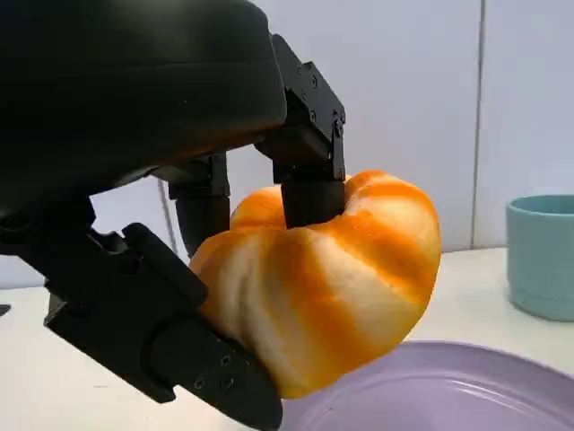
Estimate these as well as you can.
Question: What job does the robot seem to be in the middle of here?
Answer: Moving bread over a purple plate

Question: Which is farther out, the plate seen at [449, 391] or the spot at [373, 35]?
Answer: the spot at [373, 35]

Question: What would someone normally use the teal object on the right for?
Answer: It looks like a cup, which is normally used for holding drinks.

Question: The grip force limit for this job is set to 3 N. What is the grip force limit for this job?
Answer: The grip force limit is 3 N.

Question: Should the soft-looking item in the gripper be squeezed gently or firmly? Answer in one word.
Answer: Gently

